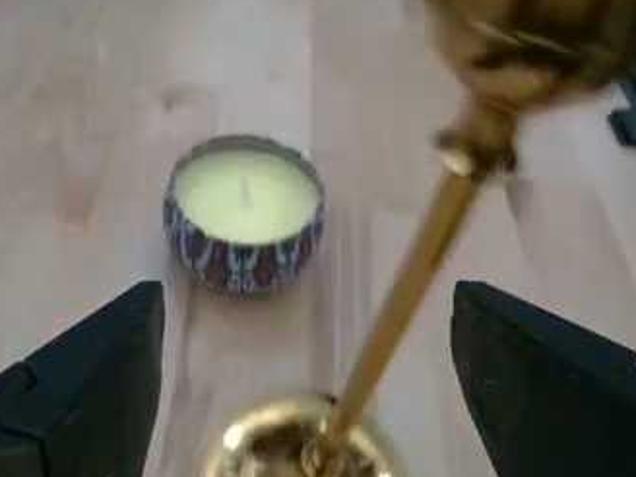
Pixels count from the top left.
**Would the white candle at 249,196 go between two walls 1.4 in apart? Yes or no?**
No

**Say the depth of the white candle at 249,196.**
Roughly 9.5 in

